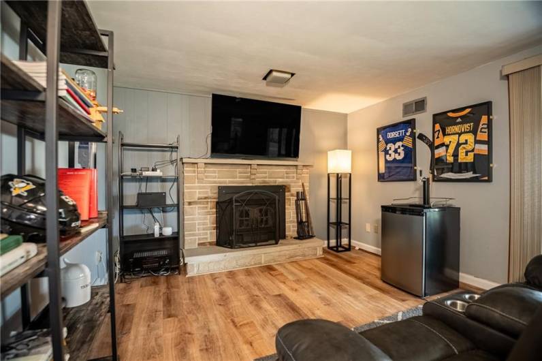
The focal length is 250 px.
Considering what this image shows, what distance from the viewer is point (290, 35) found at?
201cm

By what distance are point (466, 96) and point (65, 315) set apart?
3822 mm

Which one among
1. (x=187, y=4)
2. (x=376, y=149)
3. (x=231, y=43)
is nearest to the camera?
(x=187, y=4)

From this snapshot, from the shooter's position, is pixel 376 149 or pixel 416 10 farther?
pixel 376 149

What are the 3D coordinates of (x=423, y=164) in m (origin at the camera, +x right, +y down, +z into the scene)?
(1.93, -0.20, 3.14)

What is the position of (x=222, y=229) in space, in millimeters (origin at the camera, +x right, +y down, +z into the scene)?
(-665, 674, 3398)

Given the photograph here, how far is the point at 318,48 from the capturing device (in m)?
2.21

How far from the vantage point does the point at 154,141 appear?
329cm

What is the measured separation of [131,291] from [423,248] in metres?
2.87

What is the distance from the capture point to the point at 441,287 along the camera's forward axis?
2.44m

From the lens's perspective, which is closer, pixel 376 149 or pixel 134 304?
pixel 134 304

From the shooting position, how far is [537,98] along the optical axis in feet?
7.00

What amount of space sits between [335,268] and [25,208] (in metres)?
3.06

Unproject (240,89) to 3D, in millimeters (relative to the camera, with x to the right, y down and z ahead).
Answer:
(-405, -1189, 3256)

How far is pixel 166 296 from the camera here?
2.40 metres

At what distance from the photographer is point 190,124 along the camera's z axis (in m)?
3.45

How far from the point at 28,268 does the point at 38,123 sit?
70 centimetres

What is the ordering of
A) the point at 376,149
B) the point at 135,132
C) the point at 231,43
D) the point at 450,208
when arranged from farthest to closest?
the point at 376,149 > the point at 135,132 > the point at 450,208 > the point at 231,43

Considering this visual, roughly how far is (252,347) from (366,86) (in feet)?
9.99

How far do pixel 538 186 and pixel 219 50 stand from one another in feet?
9.97

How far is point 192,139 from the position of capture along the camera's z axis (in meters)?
3.47

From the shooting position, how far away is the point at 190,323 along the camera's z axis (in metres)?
1.95

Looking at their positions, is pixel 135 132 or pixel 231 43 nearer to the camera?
pixel 231 43
